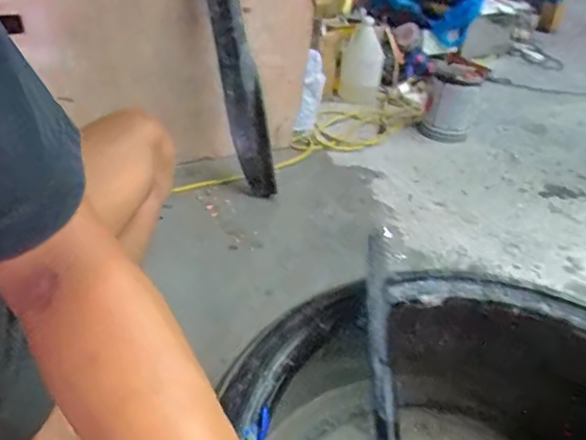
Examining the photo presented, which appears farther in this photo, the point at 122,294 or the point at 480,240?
the point at 480,240

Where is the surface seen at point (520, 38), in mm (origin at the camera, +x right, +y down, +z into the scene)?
(1109, -886, 2423)

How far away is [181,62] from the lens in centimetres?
120.5

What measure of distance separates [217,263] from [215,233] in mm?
96

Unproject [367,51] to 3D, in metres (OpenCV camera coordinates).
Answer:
(0.258, -0.584, 1.726)

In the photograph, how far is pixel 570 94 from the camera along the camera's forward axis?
7.144 ft

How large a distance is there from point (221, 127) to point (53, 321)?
1.02 m

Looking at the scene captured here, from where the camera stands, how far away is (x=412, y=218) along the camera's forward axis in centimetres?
127.3

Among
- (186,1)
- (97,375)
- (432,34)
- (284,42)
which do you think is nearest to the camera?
(97,375)

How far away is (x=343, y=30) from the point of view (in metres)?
1.73

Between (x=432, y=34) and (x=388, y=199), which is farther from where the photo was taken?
(x=432, y=34)

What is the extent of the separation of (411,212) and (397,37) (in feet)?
3.09

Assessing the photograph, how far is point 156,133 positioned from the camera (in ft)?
2.01

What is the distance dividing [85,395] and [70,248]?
0.268 ft

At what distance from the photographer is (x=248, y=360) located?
52.8 cm

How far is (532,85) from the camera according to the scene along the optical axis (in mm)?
2498

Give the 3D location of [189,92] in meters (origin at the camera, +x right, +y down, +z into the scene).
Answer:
(-0.255, -0.315, 1.229)

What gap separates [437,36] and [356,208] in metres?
1.34

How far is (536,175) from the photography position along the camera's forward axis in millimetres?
1474

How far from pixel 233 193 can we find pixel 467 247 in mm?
593

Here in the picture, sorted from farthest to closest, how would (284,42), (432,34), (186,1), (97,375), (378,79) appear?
(432,34) > (378,79) > (284,42) > (186,1) > (97,375)

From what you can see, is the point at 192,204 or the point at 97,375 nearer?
the point at 97,375

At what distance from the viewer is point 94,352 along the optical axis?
0.26 metres
